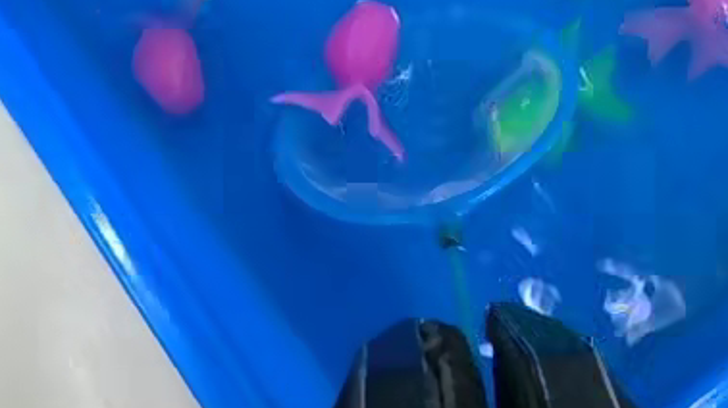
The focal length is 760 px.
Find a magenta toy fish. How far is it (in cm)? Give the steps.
Position in the image: (166, 64)
Edges: (135, 44), (195, 44)
Apparent size = 195 - 135 = 60 px
Real size ≈ 1.6 cm
Depth = focal length × real size / apparent size = 760 × 1.6 / 60 = 20.3 cm
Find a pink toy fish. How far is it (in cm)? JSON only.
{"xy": [363, 41], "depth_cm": 19.6}
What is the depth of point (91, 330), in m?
0.219
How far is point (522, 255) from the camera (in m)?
0.184
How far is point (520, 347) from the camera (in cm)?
7.5
